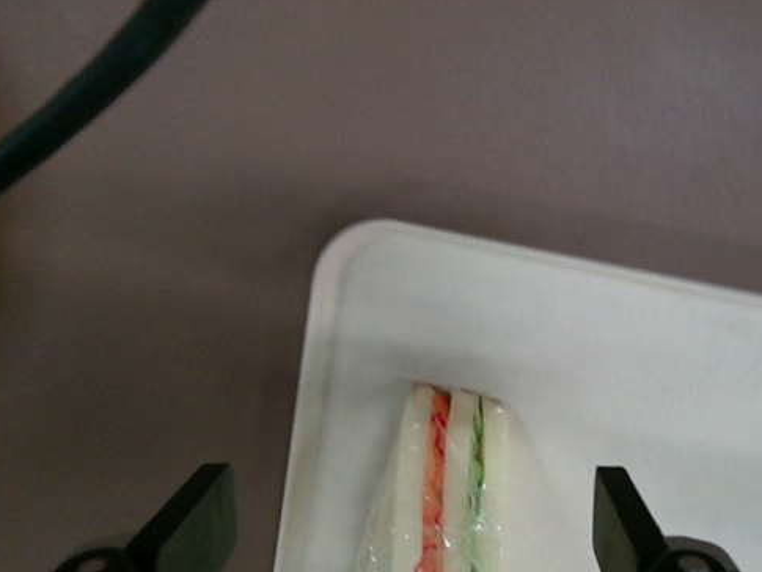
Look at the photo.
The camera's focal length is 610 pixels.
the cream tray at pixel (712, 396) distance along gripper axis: 4.6 inches
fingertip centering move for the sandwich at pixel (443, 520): right: 0.2 inches / down: 2.6 inches
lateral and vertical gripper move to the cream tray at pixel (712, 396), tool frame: right: 5.1 inches / down: 0.9 inches
